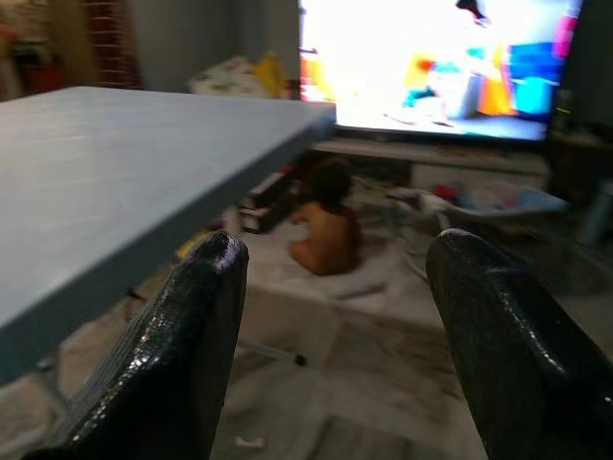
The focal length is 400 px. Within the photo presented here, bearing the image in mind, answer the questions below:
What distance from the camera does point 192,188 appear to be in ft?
1.481

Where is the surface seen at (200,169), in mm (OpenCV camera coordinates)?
(-135, -77, 505)

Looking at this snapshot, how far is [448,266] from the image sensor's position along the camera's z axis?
89 mm

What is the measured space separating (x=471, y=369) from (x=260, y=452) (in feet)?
3.120

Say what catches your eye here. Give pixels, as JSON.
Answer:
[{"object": "small person", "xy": [327, 227]}]

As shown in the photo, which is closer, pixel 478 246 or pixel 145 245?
pixel 478 246

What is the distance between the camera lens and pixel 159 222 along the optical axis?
1.237 ft

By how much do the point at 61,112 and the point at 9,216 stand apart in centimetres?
59.5

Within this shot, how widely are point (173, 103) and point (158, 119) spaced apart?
0.099 m

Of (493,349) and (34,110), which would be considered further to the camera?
(34,110)

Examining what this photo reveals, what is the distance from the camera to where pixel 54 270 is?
31.5cm

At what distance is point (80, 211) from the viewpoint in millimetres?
414

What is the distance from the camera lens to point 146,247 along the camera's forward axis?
1.172ft

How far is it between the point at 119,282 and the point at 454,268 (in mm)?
310

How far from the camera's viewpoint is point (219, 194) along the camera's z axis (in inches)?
18.01

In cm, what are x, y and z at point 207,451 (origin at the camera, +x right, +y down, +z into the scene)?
(-1.8, 4.0, 7.2)

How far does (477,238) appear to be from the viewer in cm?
9.3
